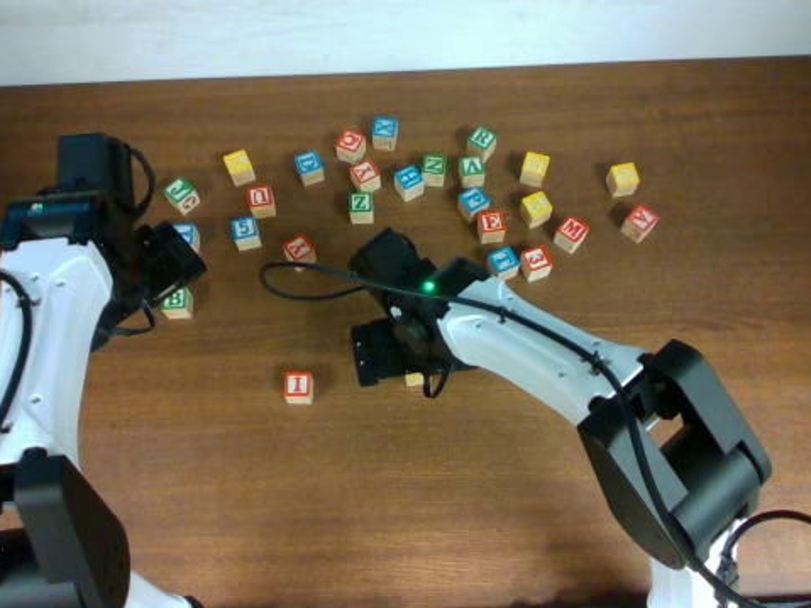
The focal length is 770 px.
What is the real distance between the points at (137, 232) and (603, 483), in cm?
49.6
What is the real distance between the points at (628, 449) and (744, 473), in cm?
8.9
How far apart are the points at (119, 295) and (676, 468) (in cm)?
48.2
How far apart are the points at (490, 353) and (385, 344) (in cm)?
23.4
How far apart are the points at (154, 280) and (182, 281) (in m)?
0.025
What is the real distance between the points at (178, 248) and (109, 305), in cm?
8.9
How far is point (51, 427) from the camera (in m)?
0.455
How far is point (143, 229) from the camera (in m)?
0.754
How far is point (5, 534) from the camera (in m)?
0.476
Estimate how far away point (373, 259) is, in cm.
71.1
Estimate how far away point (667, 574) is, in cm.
59.3
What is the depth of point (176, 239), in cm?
77.7
